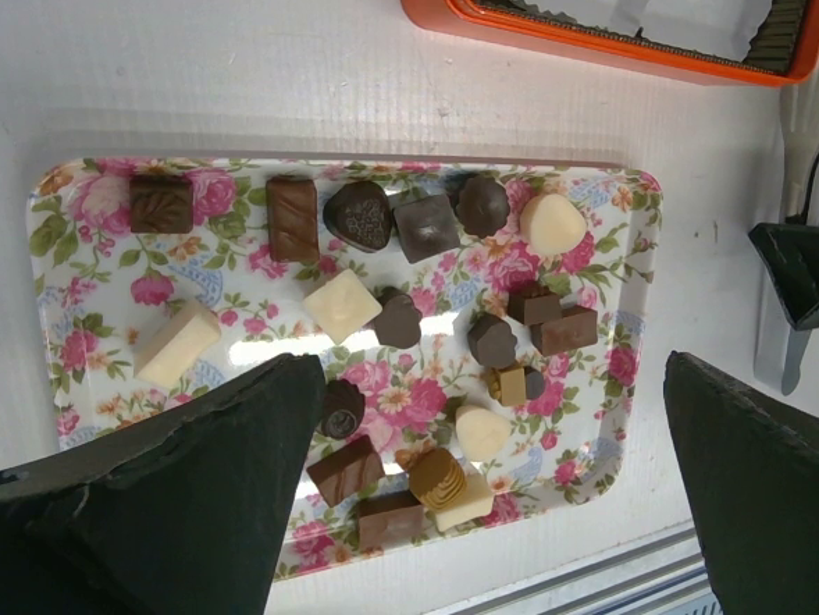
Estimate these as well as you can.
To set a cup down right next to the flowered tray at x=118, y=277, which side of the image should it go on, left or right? Left.
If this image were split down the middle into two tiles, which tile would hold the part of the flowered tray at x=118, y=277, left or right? Left.
